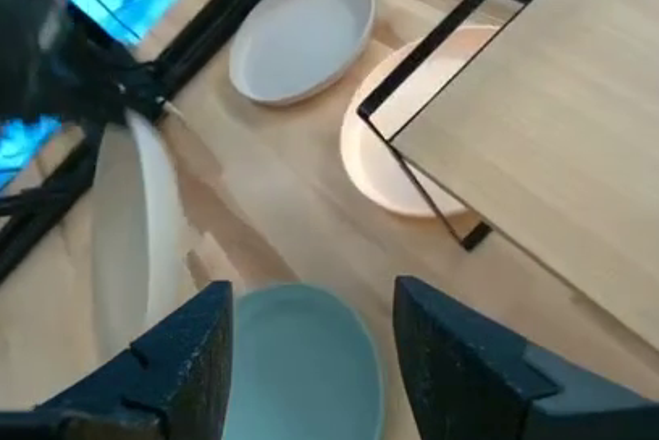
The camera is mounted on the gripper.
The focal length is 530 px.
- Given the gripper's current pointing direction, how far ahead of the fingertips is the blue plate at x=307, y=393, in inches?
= 9.7
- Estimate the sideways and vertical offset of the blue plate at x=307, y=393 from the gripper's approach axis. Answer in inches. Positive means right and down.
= [0.9, 9.1]
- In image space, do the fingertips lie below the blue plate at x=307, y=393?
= no
